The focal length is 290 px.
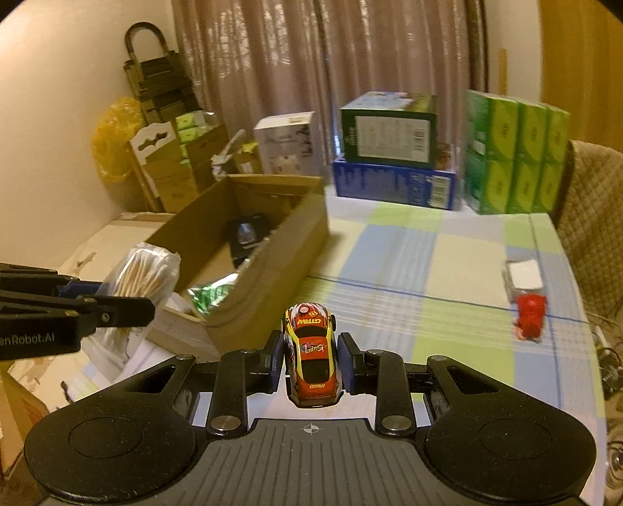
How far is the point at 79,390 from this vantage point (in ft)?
1.13

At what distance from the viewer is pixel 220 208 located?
0.56 meters

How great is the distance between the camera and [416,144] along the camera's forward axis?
52.2cm

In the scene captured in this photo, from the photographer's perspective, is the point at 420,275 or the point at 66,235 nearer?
the point at 420,275

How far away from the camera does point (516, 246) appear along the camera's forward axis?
47.0 centimetres

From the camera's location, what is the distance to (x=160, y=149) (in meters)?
1.25

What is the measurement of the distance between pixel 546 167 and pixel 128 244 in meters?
1.62

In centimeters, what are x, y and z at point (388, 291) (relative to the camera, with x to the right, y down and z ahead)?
(11.9, 3.4, 44.1)

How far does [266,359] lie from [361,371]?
0.115 feet

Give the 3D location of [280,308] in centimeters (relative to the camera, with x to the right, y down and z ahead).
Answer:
(-4.5, 5.7, 42.1)

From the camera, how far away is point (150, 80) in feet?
4.45

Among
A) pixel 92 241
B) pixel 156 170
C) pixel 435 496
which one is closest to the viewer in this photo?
pixel 435 496

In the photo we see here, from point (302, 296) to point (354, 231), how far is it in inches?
7.51

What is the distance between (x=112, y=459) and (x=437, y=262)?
0.51m

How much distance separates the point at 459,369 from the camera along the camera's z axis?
78 mm

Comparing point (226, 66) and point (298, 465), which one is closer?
point (298, 465)

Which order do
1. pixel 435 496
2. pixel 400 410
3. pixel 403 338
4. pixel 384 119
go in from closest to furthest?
1. pixel 435 496
2. pixel 400 410
3. pixel 403 338
4. pixel 384 119

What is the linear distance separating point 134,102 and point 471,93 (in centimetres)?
166.1

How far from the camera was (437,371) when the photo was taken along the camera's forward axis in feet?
0.25

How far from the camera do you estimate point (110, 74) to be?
112.4 cm

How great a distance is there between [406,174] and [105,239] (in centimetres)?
152.8

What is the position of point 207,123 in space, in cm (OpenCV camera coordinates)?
(-57.0, -79.8, 137.6)

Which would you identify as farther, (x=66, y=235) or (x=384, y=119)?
(x=66, y=235)
